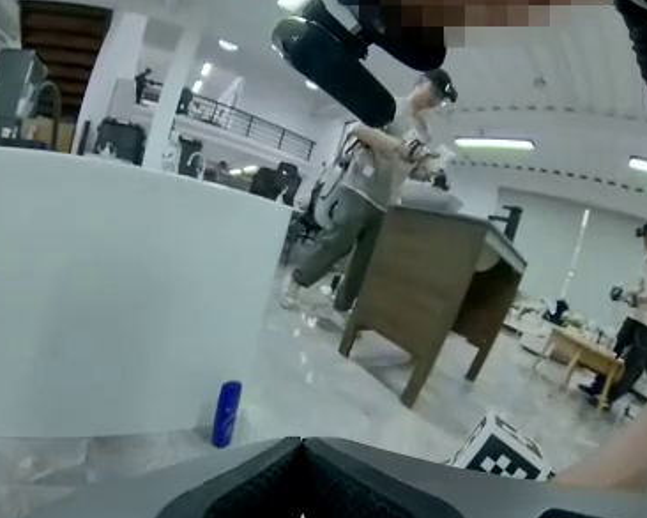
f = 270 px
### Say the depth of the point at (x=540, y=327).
approx. 12.1 ft

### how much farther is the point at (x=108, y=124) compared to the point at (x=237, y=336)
approx. 6.2 ft

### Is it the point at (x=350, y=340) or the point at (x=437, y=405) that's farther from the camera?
the point at (x=350, y=340)

